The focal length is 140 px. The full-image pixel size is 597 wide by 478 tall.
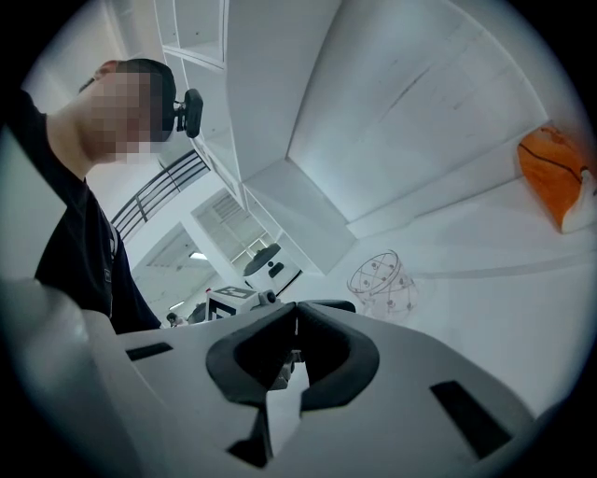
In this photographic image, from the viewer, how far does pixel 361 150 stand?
0.35 metres

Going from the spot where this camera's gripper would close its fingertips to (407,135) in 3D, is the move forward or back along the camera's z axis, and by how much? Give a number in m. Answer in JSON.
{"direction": "forward", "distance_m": 0.123}

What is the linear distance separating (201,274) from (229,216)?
83.23 inches

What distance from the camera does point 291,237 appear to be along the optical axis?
1.778ft

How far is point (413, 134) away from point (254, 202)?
723 mm

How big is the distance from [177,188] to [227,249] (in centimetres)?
219.9

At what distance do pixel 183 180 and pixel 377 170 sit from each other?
130.96 inches

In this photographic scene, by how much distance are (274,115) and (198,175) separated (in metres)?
2.97

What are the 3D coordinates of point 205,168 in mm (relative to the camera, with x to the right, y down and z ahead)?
(-1896, -1402, 2397)

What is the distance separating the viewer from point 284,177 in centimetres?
58.5

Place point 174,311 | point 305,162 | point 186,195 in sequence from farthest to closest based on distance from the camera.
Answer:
point 174,311, point 186,195, point 305,162

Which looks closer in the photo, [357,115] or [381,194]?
[357,115]

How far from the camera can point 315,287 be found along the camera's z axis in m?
0.58

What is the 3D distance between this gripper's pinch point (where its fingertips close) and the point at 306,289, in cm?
56.4

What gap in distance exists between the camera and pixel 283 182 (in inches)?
22.78

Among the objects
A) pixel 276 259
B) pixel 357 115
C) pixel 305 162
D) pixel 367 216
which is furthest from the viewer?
pixel 276 259

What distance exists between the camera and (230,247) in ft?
12.93

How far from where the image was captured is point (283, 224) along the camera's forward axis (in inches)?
21.42

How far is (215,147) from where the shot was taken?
1.725ft

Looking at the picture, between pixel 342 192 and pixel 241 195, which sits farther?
pixel 241 195

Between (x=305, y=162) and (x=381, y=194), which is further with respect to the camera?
(x=305, y=162)

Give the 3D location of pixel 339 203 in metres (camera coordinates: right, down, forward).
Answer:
(0.172, -0.143, 0.582)

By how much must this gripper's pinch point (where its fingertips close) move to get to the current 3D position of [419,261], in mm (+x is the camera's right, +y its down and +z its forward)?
(266, 0, 141)

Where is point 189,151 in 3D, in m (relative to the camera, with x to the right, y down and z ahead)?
(-2.315, -1.820, 2.274)

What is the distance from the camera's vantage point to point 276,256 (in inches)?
53.17

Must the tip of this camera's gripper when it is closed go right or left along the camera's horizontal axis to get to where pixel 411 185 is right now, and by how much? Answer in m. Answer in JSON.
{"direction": "right", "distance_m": 0.301}

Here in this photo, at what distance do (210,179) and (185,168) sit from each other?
0.90 m
